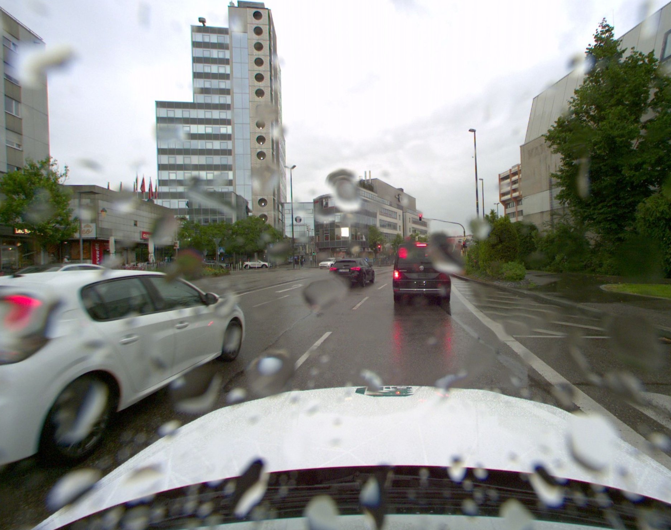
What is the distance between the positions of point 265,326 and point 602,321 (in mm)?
7696

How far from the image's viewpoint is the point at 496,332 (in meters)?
6.48

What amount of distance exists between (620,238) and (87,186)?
39.8m

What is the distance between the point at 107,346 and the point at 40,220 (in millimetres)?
28371

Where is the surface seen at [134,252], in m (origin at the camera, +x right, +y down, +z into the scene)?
(-21.20, -1.40, 40.46)

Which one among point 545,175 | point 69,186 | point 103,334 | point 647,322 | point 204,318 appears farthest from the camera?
point 69,186

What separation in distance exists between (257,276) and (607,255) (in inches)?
963

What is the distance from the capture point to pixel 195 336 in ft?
14.8

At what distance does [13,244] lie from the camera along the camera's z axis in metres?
29.5

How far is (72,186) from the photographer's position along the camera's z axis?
1287 inches

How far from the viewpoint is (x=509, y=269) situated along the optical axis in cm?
1504

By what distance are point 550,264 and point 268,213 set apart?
216 feet

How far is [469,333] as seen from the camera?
987 centimetres

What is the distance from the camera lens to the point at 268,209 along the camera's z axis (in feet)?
262

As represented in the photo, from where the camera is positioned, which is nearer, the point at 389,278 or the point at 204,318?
the point at 204,318

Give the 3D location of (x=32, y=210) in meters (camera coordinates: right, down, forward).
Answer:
(-20.18, -3.67, 26.31)

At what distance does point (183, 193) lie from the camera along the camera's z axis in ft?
260

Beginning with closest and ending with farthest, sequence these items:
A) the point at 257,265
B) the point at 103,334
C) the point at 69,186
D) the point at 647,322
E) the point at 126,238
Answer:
the point at 103,334
the point at 647,322
the point at 69,186
the point at 126,238
the point at 257,265

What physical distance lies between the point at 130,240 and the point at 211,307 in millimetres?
37974

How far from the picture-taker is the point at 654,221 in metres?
12.8

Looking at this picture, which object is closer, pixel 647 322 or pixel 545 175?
pixel 647 322

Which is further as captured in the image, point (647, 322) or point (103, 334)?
point (647, 322)

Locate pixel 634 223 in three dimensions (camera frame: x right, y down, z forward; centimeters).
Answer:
(1460, -201, 1510)
